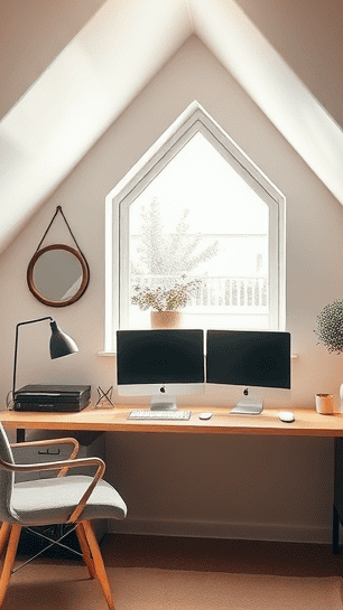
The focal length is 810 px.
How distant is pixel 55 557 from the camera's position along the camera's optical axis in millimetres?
4233

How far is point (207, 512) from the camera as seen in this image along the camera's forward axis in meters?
4.65

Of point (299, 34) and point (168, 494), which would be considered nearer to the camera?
point (299, 34)

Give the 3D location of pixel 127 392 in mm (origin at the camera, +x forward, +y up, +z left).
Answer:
(4355, -470, 240)

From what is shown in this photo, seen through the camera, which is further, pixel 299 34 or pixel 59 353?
pixel 59 353

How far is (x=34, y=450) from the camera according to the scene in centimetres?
420

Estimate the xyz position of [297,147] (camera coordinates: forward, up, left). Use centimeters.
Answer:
(433, 85, -68)

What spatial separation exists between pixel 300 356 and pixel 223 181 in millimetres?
1111

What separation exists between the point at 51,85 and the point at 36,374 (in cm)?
197

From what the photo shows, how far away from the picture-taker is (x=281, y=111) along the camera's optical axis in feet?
12.6

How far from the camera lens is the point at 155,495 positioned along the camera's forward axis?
184 inches

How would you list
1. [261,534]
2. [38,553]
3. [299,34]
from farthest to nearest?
[261,534]
[38,553]
[299,34]

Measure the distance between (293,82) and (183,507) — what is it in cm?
261

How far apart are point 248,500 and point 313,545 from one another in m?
0.42

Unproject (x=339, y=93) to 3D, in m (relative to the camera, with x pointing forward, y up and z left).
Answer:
(2.55, 0.67, -0.53)

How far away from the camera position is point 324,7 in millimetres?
2102

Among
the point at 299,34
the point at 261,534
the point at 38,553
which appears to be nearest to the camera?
the point at 299,34

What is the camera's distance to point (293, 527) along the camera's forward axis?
4579 mm

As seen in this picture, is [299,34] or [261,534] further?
[261,534]

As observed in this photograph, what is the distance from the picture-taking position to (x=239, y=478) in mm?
4605

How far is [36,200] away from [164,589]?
7.10 feet

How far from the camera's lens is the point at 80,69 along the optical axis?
11.4 feet

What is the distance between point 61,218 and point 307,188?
1425 millimetres
